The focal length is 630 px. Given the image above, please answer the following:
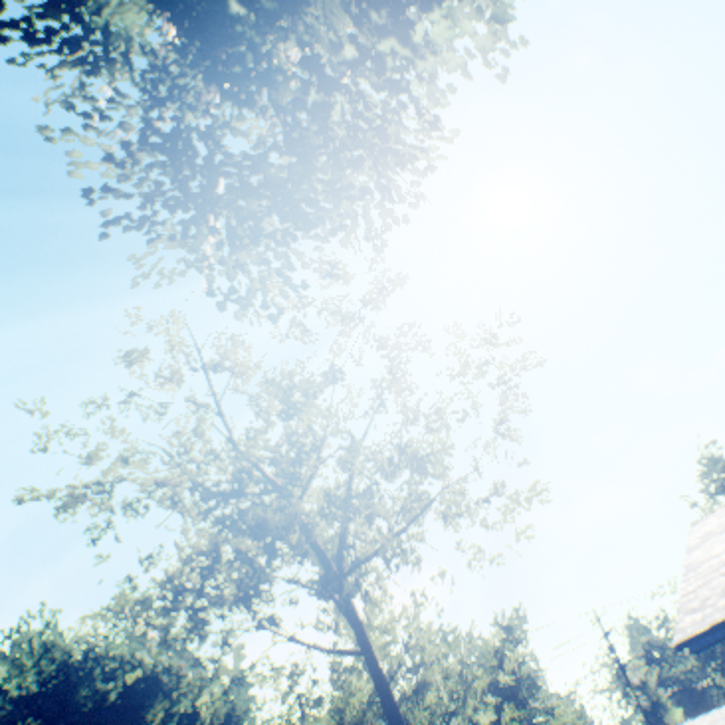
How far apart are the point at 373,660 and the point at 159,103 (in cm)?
1672

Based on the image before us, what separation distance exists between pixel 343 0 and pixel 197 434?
12.6 metres

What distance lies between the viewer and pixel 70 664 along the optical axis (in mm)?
55747

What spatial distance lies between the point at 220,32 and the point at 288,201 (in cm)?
495

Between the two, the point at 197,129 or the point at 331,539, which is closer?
the point at 197,129

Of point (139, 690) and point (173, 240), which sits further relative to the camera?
point (139, 690)

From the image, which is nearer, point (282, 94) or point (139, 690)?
point (282, 94)

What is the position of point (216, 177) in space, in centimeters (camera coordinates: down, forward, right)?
(-533, 1800, -402)

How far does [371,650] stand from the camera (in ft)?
65.1

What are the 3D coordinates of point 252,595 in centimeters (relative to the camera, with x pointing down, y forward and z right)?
(747, 2209, -344)

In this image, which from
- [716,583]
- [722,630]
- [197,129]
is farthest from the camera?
[197,129]

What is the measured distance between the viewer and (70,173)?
16.3 metres

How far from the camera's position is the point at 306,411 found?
19.7 meters

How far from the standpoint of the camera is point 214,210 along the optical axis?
17749mm

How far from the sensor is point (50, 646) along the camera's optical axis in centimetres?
5398

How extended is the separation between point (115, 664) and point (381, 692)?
1966 inches

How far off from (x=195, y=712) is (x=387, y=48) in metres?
65.7

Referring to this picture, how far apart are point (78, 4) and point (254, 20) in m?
6.64

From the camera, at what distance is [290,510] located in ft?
63.6

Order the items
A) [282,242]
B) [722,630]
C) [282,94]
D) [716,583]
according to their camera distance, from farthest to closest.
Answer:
[282,94]
[282,242]
[716,583]
[722,630]

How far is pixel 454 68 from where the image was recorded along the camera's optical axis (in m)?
18.2

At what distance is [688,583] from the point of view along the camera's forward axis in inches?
301

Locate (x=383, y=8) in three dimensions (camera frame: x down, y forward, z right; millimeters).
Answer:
(-7471, 12695, 471)
